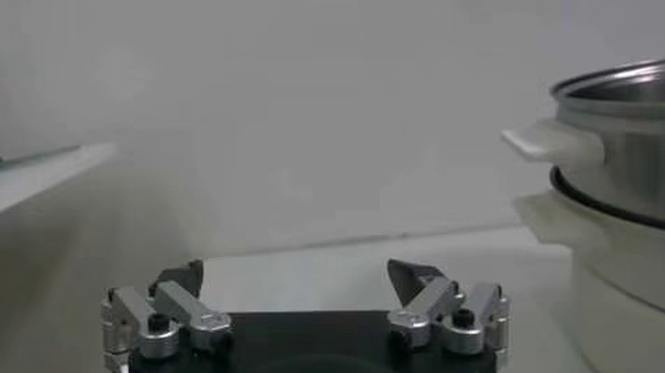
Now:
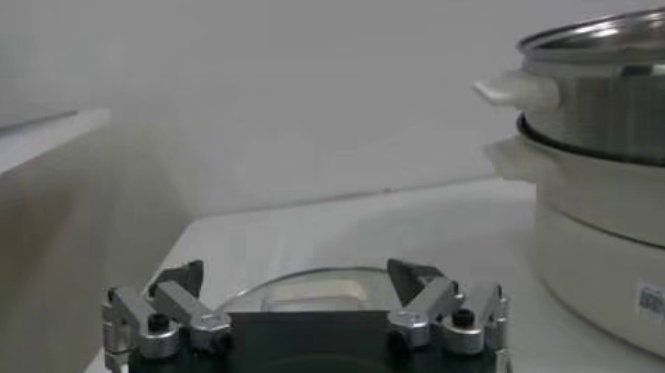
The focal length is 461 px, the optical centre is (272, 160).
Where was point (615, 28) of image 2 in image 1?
[659, 74]
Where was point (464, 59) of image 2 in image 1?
[486, 98]
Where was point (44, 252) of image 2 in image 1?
[42, 287]
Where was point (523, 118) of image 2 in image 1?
[557, 171]
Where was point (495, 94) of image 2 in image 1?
[529, 147]
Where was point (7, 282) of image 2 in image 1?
[4, 317]
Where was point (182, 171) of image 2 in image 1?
[187, 207]
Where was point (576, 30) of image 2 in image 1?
[616, 74]
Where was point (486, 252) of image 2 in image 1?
[513, 312]
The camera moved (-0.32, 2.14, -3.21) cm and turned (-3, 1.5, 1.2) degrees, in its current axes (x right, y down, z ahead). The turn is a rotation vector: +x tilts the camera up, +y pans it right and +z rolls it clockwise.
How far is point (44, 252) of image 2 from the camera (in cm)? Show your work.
Same point in image 1: (42, 287)
Lens distortion: small
Corrected for the turn = (42, 287) rotated by (3, -1.5, -1.2) degrees = (32, 268)
Disparity in y = 268 − 252 = 16 px
Pixels from centre = 268 − 160 = 108 px
Depth = (focal length × move down − pixels from centre × move ahead) / disparity = (461 × 2.14 − 108 × (-3.21)) / 16 = (986.54 − (-346.68)) / 16 = 1333.22 / 16 = 83.3 cm
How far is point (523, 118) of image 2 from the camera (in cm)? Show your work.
Same point in image 1: (557, 171)
Lens distortion: small
Corrected for the turn = (557, 171) rotated by (3, -1.5, -1.2) degrees = (541, 141)
Disparity in y = 141 − 118 = 23 px
Pixels from centre = 141 − 160 = -19 px
Depth = (focal length × move down − pixels from centre × move ahead) / disparity = (461 × 2.14 − (-19) × (-3.21)) / 23 = (986.54 − 60.99) / 23 = 925.55 / 23 = 40.2 cm
